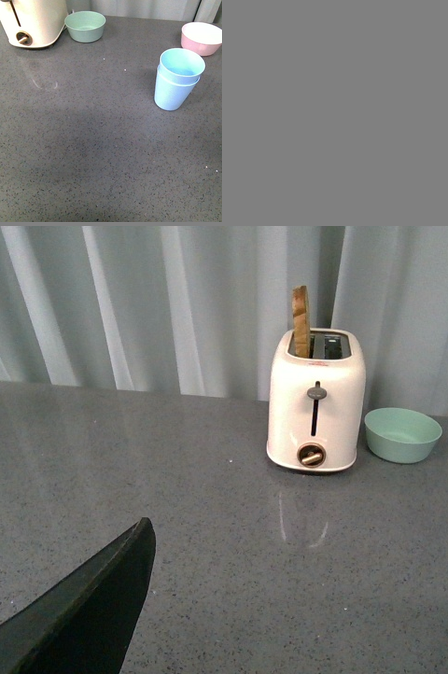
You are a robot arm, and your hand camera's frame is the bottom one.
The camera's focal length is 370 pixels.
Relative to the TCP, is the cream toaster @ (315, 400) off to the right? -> Yes
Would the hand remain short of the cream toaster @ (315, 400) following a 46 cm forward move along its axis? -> No
